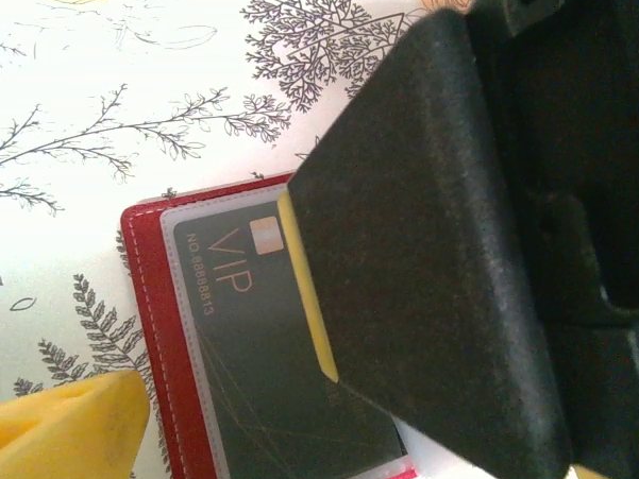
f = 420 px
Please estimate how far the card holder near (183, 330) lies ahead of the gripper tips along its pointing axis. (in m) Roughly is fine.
0.03

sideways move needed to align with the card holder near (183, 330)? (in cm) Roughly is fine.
5 left

